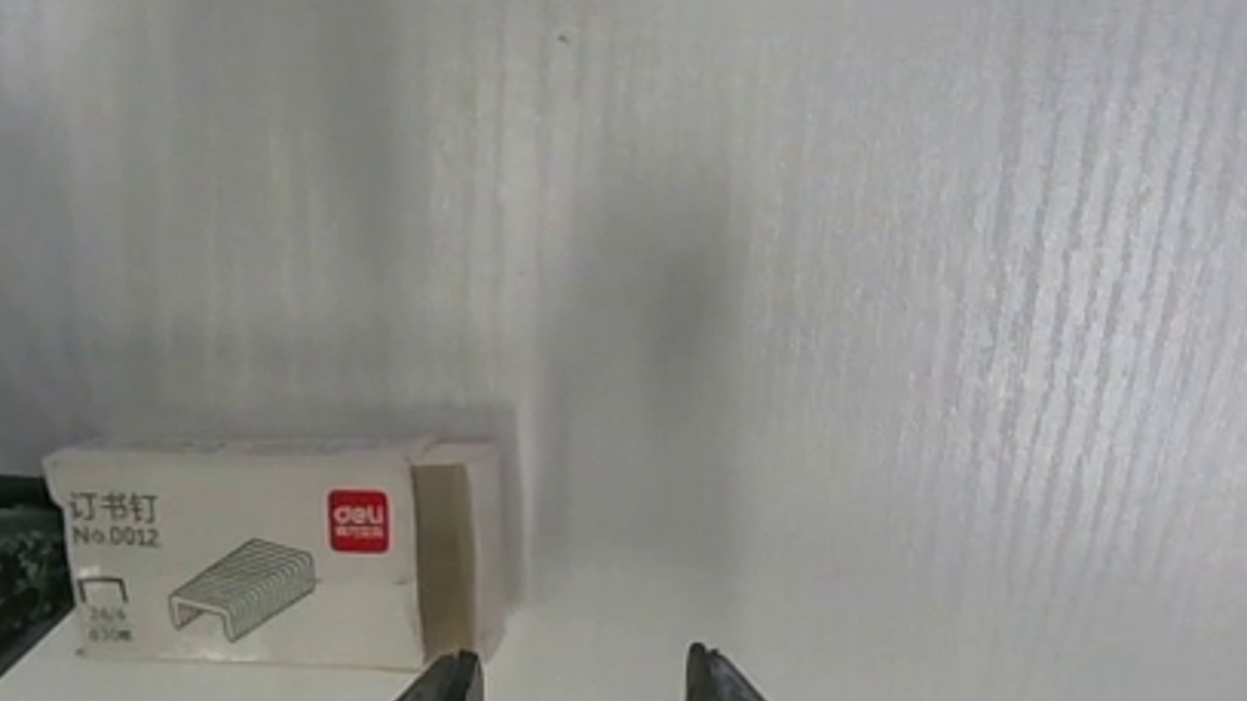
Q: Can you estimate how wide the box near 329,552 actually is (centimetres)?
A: 3.1
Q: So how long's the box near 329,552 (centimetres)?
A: 6.1
